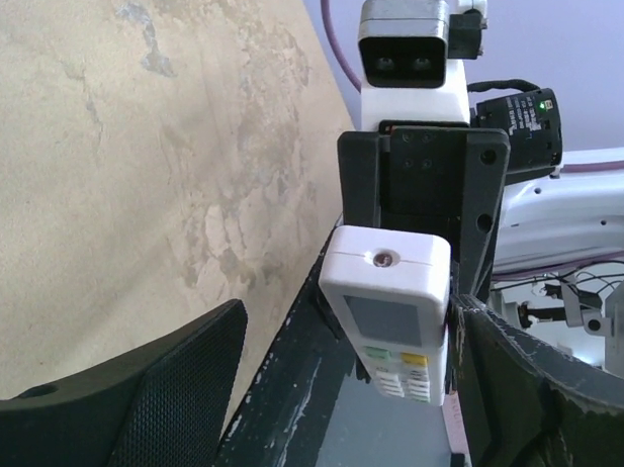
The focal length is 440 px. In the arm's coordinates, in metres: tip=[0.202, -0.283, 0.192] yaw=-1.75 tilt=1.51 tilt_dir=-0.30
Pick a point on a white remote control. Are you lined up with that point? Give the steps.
White remote control: pixel (384, 282)
Where the gripper would land if lowered vertically: (30, 370)
Offset right in the picture: about -0.021 m (as if seen from straight overhead; perspective puts the point's pixel right of the landing spot)
Offset up in the picture: about -0.007 m (as if seen from straight overhead; perspective puts the point's pixel above the landing spot)
Picture right, in the arm's axes = (cos(yaw), sin(yaw)) = (cos(-1.75), sin(-1.75)) = (-0.178, -0.984)
Picture up, in the arm's axes = (-sin(yaw), cos(yaw)) = (0.984, -0.178)
Move = offset right * picture right + offset up * picture up = -0.021 * (-0.178, -0.984) + (-0.007) * (0.984, -0.178) = (-0.003, 0.022) m
New position = tip + move = (0.202, -0.283) + (-0.003, 0.022) = (0.199, -0.261) m
Distance to move = sqrt((-0.003)^2 + 0.022^2) = 0.022 m
Lined up (within 0.02 m)? 0.022 >= 0.02, so no
